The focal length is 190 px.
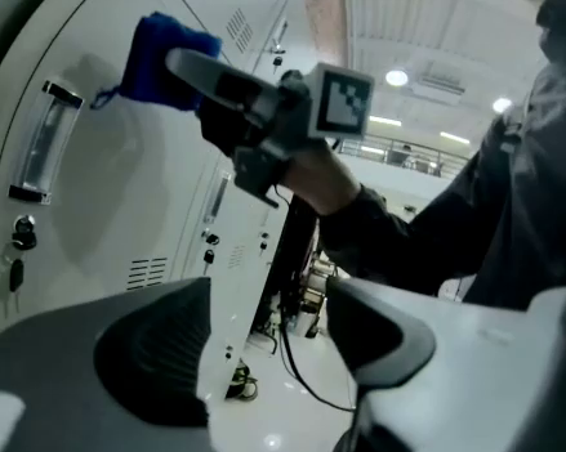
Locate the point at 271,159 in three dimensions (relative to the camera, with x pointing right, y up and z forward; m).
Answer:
(-0.010, 0.060, 0.166)

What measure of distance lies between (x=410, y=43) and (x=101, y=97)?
4849mm

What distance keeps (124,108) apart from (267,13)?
1.253 feet

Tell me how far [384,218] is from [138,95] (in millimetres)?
280

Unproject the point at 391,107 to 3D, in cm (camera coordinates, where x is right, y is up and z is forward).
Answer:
(286.0, 293.6, 407.9)

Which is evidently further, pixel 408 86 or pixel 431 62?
pixel 408 86

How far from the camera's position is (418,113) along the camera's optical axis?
3.859 m

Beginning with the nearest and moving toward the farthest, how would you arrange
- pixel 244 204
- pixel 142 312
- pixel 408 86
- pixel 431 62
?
pixel 142 312 < pixel 244 204 < pixel 431 62 < pixel 408 86

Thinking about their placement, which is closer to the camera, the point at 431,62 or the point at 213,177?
the point at 213,177

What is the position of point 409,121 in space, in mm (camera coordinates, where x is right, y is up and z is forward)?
(3429, 2636, 4214)

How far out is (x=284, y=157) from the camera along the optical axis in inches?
6.19

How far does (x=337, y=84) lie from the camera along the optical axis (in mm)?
126

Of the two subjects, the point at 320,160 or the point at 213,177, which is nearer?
the point at 320,160

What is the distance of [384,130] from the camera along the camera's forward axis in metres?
4.604

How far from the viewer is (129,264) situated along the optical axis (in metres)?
0.225

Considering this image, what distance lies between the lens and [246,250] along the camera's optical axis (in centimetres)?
58.2

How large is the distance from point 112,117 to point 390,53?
496.7cm

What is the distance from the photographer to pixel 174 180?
0.828ft

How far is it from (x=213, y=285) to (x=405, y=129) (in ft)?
19.970

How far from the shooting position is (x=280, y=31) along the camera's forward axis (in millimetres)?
333

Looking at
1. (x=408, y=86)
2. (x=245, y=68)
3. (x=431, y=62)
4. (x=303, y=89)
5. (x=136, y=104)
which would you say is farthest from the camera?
(x=408, y=86)

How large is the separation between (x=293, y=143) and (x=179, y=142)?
184 mm

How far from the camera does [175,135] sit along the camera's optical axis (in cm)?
22.4
